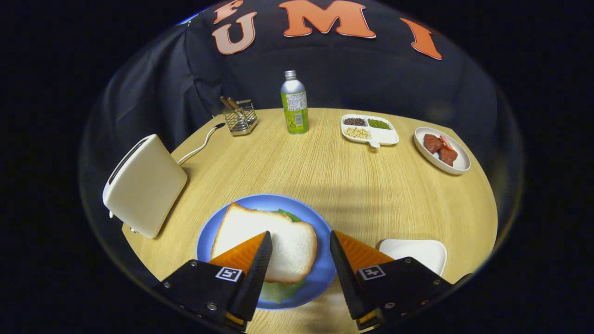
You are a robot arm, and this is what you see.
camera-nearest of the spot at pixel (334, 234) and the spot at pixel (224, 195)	the spot at pixel (334, 234)
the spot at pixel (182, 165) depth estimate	375 mm
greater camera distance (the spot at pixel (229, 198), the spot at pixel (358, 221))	the spot at pixel (229, 198)
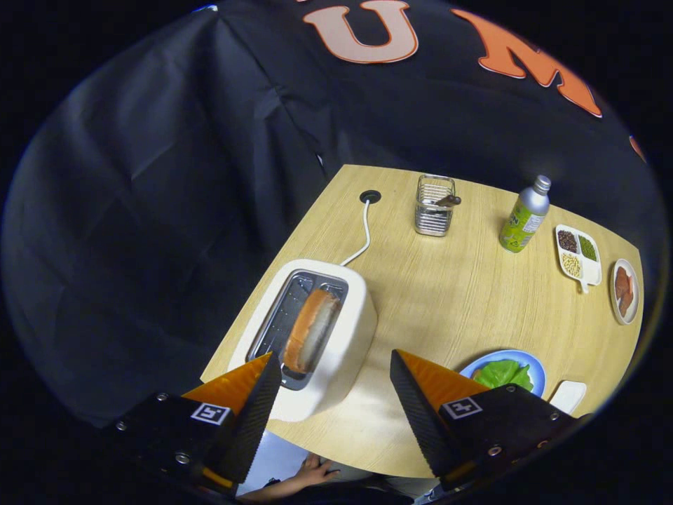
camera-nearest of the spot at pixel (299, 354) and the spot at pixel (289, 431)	the spot at pixel (299, 354)
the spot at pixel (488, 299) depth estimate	346 mm
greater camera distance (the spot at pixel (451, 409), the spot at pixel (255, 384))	the spot at pixel (255, 384)
